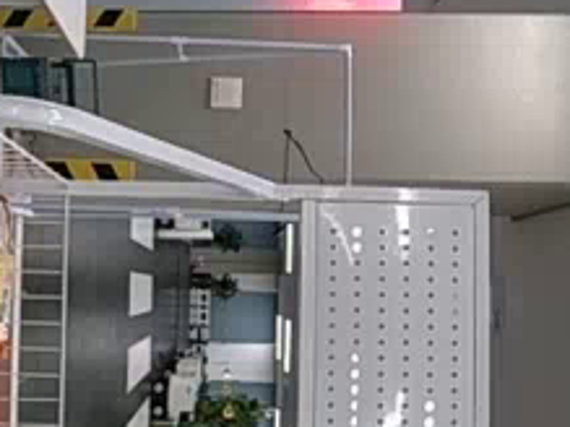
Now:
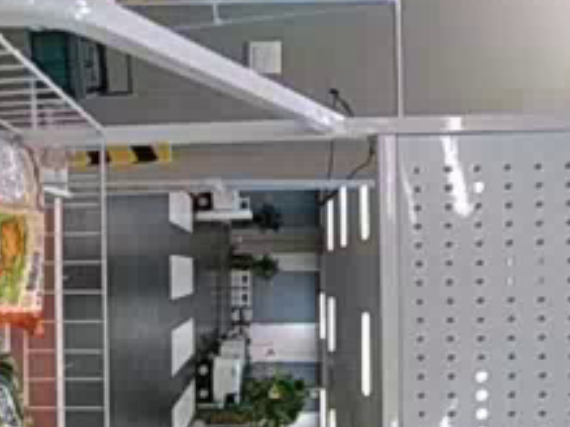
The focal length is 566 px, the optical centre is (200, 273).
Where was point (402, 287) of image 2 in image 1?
[317, 329]
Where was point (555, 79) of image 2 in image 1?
[491, 129]
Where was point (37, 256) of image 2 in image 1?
[6, 293]
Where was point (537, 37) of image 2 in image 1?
[475, 90]
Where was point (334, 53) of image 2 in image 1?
[291, 93]
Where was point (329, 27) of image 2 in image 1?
[287, 68]
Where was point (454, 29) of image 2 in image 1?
[401, 78]
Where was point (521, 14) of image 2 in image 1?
[462, 68]
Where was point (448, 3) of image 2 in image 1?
[397, 54]
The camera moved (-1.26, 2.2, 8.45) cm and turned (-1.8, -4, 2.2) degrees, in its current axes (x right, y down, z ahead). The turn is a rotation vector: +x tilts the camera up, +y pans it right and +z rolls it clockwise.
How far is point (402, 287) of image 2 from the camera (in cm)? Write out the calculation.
Match in image 1: (317, 329)
Lens distortion: small
With the camera's turn undone = (317, 329) rotated by (1.8, 4, -2.2) degrees = (360, 307)
Disparity in x = 360 - 402 = -42 px
Pixels from centre = 360 - 200 = 160 px
Depth = (focal length × move right - pixels from centre × move ahead) / disparity = (566 × (-1.26) - 160 × 8.45) / (-42) = (-713.16 - 1352) / (-42) = -2065.16 / (-42) = 49.2 cm
